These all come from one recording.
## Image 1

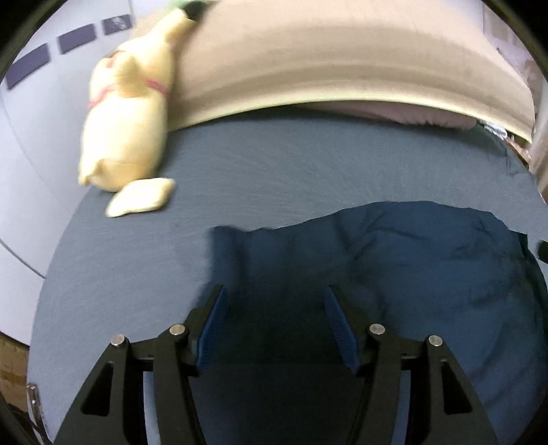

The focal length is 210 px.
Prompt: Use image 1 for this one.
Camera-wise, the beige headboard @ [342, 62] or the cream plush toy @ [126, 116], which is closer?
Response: cream plush toy

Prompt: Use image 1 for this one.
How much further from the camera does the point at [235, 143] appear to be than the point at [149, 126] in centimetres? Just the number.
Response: 8.6

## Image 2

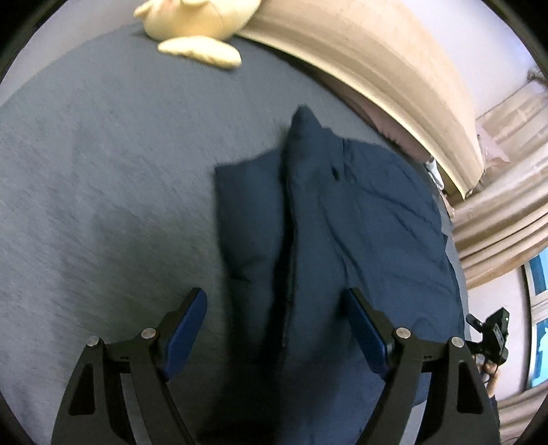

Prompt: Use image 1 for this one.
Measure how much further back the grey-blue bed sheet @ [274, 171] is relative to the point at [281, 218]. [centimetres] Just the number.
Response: 4.7

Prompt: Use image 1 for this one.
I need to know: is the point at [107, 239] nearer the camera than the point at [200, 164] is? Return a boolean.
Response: true

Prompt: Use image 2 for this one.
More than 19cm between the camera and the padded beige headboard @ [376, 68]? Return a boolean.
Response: true

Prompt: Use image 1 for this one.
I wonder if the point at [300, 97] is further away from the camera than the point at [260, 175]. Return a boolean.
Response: true

